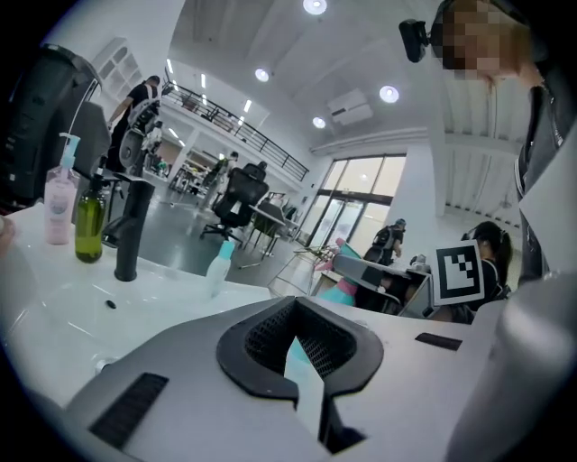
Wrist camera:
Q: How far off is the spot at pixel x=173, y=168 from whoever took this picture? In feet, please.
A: 12.6 feet
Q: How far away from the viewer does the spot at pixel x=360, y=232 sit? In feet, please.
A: 12.9 feet
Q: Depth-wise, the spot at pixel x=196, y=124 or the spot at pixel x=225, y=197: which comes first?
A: the spot at pixel x=225, y=197
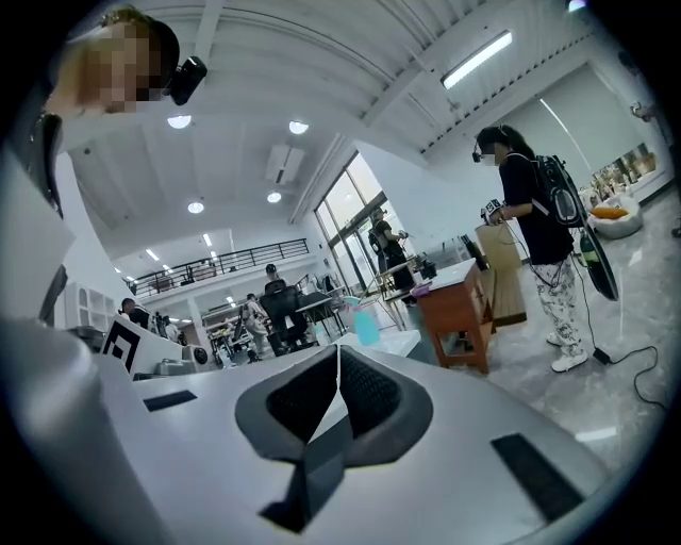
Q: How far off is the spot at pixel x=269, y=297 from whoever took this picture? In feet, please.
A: 6.5 feet
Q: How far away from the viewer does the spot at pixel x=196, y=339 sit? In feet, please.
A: 13.5 feet
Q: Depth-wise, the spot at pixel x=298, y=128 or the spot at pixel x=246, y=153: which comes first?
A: the spot at pixel x=298, y=128
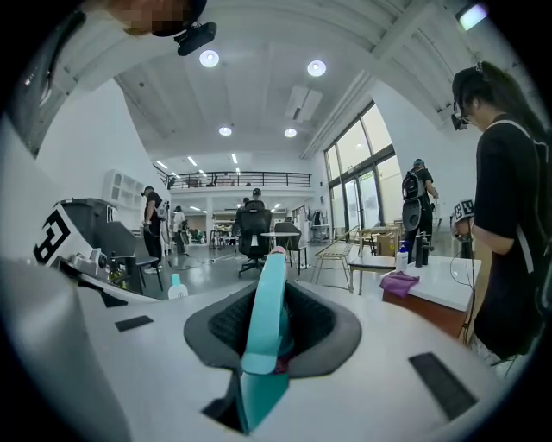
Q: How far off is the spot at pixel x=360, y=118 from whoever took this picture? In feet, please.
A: 10.8 feet
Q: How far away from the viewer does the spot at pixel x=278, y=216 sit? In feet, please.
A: 25.0 feet
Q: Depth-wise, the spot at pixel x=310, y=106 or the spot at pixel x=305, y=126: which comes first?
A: the spot at pixel x=310, y=106
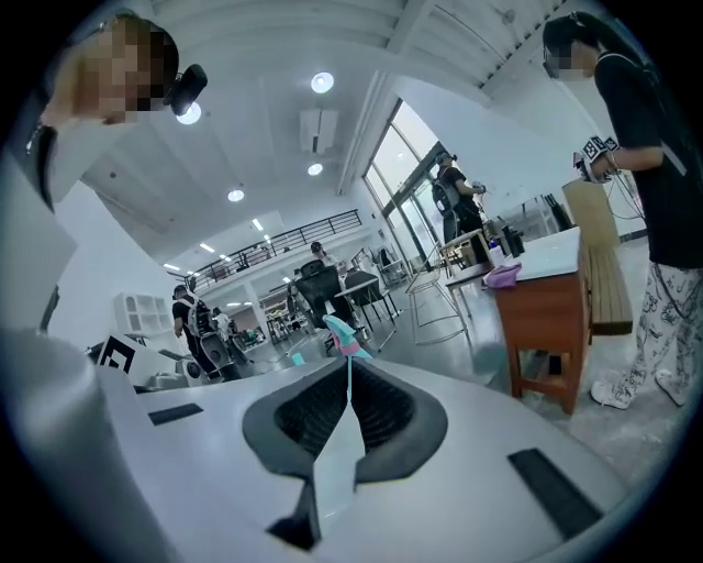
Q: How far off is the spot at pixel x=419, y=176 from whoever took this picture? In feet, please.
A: 12.3 feet
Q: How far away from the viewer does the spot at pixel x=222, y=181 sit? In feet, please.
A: 15.1 feet
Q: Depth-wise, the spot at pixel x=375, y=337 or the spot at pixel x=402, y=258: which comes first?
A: the spot at pixel x=375, y=337
